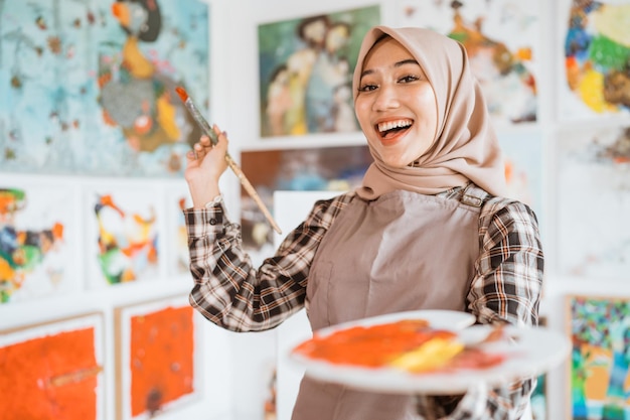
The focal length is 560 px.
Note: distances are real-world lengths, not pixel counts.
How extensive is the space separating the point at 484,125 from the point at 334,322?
0.48 m

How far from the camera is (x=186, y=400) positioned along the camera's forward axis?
2256 mm

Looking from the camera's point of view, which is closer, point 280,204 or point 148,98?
point 280,204

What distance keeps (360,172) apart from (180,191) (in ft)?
2.35

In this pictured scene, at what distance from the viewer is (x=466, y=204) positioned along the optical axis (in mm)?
979

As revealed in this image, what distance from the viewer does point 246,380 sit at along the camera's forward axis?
2531 mm

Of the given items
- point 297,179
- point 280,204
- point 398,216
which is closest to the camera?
point 398,216

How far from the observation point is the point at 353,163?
7.45 feet

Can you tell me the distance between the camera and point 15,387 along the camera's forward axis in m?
1.57

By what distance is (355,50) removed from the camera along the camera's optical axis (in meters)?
2.26

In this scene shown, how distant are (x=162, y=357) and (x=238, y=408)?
603 millimetres

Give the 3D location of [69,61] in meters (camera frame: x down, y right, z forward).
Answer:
(-0.46, -0.76, 1.76)

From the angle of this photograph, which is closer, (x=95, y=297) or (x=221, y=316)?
(x=221, y=316)

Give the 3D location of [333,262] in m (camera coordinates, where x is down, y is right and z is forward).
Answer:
(0.10, 0.03, 1.03)

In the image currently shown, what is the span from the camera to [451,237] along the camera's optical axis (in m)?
0.94

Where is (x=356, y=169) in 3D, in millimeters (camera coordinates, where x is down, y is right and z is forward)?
(-162, 168, 2268)

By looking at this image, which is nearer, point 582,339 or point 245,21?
point 582,339

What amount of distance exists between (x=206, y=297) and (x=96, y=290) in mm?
965

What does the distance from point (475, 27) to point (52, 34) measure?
1428 millimetres

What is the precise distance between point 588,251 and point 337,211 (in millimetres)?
1154

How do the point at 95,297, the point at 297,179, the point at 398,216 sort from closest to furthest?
1. the point at 398,216
2. the point at 95,297
3. the point at 297,179

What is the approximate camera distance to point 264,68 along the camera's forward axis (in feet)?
8.16

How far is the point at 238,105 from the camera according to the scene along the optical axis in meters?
2.56
